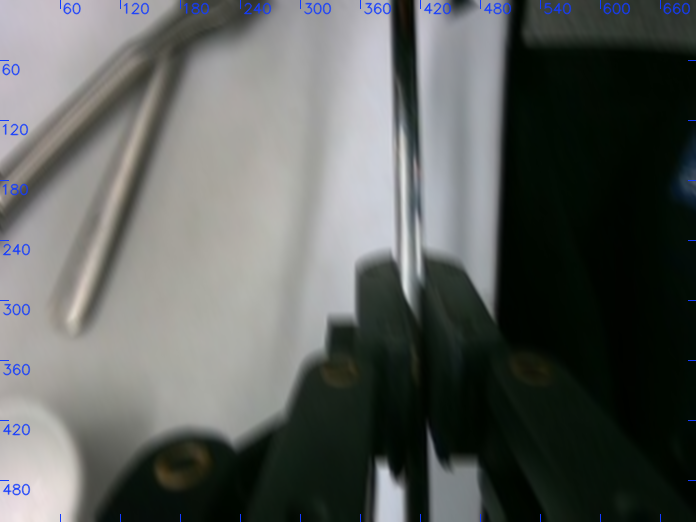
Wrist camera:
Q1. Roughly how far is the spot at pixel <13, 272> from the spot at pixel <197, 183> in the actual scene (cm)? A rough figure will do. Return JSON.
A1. {"estimate_cm": 7}

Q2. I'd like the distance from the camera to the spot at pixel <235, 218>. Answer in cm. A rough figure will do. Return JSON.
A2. {"estimate_cm": 17}

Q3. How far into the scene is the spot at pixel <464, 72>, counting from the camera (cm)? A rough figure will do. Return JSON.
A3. {"estimate_cm": 18}

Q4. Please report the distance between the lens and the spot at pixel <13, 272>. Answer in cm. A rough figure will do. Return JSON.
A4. {"estimate_cm": 17}

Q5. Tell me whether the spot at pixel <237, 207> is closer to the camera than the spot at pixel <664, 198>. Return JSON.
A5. {"estimate": true}

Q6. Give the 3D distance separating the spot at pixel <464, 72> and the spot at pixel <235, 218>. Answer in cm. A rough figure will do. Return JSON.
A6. {"estimate_cm": 10}

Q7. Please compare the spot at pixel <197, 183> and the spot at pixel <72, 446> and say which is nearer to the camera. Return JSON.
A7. {"estimate": "spot at pixel <72, 446>"}

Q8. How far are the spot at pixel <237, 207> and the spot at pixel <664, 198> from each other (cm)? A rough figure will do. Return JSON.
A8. {"estimate_cm": 19}

